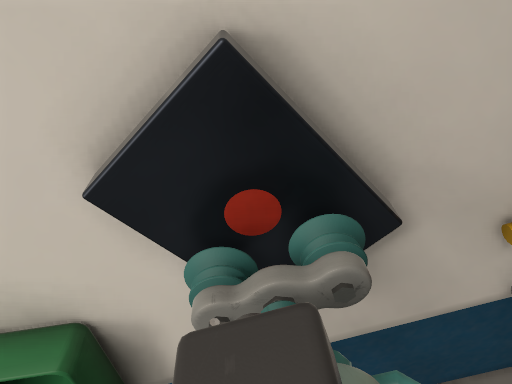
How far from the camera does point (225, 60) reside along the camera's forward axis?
0.400 feet

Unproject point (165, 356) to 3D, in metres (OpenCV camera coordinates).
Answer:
(-0.064, 0.117, 0.248)

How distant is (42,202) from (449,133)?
20.0 cm

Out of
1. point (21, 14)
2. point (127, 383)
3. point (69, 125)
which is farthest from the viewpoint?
point (127, 383)

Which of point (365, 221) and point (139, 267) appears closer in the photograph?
point (365, 221)

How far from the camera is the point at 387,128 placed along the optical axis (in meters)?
0.162

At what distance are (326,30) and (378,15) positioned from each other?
2.1cm

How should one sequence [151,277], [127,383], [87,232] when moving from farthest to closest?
[127,383], [151,277], [87,232]

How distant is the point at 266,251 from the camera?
0.566ft

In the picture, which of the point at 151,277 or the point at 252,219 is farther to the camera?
the point at 151,277

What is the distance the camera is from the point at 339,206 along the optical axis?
0.526 ft

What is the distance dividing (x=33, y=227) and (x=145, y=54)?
0.359 ft

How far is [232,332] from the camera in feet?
0.237

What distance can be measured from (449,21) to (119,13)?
0.128 metres

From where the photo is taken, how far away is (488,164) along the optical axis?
17.7cm

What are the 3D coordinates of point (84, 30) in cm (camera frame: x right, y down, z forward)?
(-6.5, -6.1, 13.2)

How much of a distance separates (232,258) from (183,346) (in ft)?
0.239

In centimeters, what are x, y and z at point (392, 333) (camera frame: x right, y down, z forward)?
(59.2, 61.4, 151.2)

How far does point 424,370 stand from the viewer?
1.698m

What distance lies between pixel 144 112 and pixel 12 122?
56 millimetres

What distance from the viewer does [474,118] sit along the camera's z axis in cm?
16.3

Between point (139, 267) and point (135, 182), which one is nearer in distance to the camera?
point (135, 182)

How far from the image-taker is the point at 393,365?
1654 mm
